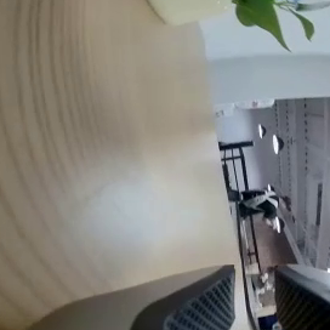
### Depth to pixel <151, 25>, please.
15.8 centimeters

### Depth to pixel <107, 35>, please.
10.3 centimeters

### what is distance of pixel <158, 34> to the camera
17.4 centimeters

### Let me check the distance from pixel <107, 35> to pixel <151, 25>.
7.8 centimeters

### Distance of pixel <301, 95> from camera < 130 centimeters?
yes

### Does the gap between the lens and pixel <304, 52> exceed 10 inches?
yes

